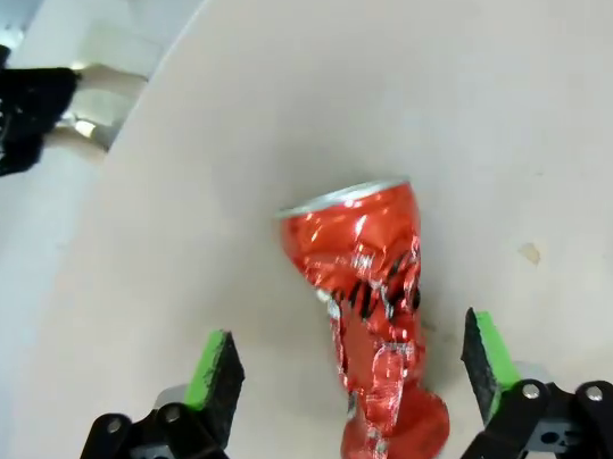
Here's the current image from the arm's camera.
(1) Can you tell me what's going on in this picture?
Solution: A crushed red can lies on a pale surface between two black gripper fingers with green pads.
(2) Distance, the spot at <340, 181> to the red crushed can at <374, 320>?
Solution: About 0.065 metres
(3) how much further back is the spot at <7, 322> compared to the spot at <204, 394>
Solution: About 1.204 metres
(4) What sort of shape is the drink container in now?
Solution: It is a crumpled cylinder, squashed and dented along its length.
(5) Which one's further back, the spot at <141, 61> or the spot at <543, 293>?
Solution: The spot at <141, 61>
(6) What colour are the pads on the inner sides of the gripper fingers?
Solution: The pads are bright green.
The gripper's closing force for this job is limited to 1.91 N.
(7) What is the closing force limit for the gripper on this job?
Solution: The closing force is limited to 1.91 N.
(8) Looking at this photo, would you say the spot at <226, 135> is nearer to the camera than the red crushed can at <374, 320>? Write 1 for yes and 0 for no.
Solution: 0
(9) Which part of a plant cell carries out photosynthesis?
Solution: The chloroplast
